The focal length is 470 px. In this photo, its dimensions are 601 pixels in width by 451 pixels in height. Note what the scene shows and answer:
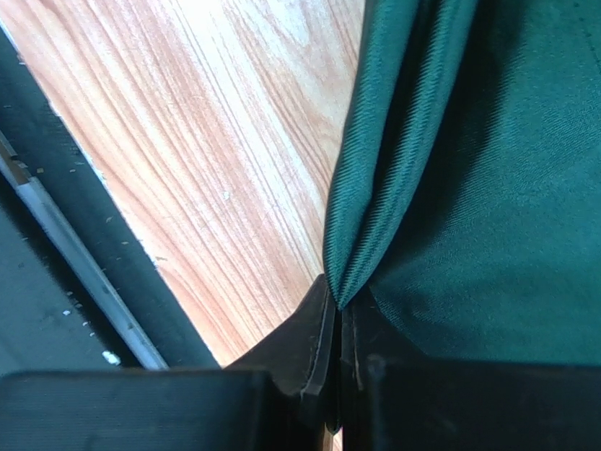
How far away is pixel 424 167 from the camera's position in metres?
0.13

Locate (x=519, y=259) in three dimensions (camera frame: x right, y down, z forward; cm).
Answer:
(6.8, 1.0, 13.9)

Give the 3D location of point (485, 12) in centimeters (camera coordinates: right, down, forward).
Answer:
(4.9, -5.6, 11.8)

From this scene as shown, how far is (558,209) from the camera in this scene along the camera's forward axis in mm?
131

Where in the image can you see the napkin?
(555, 189)

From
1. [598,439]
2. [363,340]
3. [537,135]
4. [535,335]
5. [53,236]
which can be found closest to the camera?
[598,439]

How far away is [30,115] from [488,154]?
151 millimetres

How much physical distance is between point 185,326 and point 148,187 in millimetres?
62

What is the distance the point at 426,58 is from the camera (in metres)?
0.12

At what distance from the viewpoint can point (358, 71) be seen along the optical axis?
117mm

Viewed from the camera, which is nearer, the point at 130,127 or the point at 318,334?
the point at 318,334

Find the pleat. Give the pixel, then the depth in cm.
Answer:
[343,297], 11.6 cm

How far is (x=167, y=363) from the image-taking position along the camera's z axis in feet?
0.66

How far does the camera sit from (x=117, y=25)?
0.451 feet

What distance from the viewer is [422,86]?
116 millimetres

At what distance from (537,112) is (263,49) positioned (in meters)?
0.08

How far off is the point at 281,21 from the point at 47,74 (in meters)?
0.07

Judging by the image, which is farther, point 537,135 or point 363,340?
point 537,135

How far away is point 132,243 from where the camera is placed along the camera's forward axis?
0.18m
